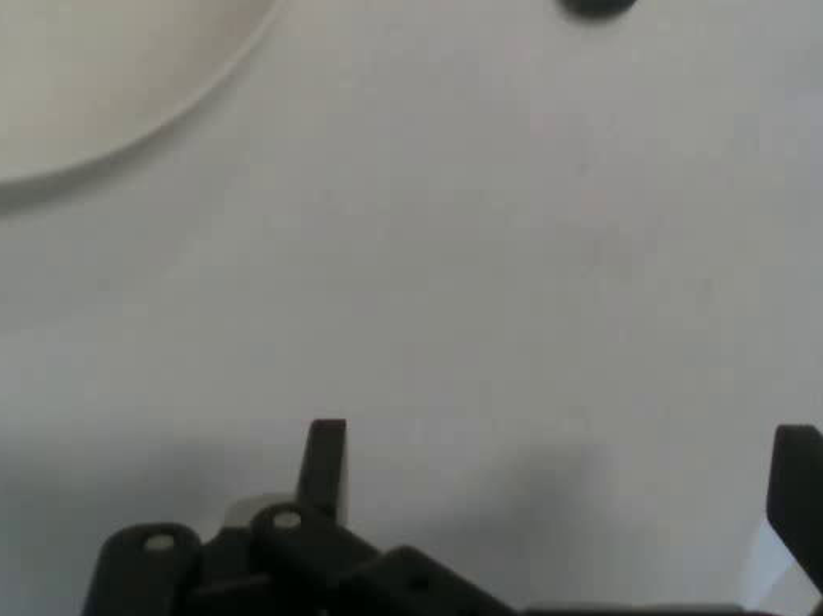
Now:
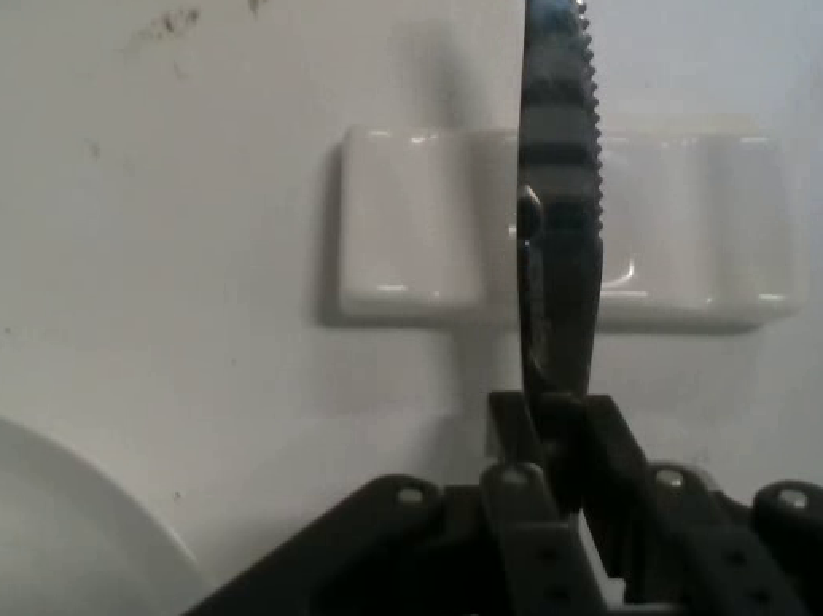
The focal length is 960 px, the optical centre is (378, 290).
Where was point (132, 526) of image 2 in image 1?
out of view
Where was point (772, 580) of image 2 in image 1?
on the gripper
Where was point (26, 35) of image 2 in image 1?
out of view
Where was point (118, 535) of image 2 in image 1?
out of view
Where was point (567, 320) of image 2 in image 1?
out of view
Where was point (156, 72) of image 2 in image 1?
out of view
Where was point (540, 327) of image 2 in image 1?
out of view
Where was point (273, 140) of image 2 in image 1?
out of view
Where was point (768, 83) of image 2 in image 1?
out of view
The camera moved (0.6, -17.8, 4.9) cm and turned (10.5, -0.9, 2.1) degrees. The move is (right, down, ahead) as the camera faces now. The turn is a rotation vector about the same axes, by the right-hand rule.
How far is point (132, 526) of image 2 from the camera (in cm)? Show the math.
In image 1: out of view, so can't triangulate
Depth by eye ≈ 20.2 cm
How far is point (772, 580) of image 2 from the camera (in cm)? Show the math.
In image 1: it moves with the camera, so can't triangulate
Depth by eye ≈ 10.6 cm
